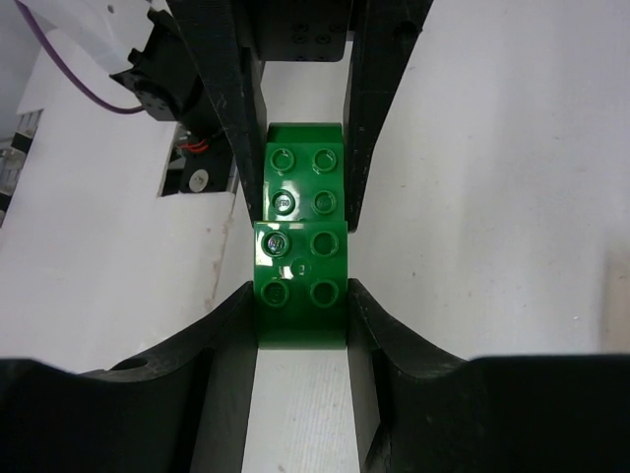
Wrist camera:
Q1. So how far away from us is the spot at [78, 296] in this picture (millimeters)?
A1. About 530 mm.

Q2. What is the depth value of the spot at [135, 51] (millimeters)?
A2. About 359 mm.

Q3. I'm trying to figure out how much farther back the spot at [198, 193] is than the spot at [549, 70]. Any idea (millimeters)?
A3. About 147 mm.

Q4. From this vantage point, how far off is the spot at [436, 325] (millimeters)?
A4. About 318 mm.

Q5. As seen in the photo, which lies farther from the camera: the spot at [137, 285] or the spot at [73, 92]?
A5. The spot at [73, 92].

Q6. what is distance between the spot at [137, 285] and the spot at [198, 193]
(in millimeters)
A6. About 138 mm.

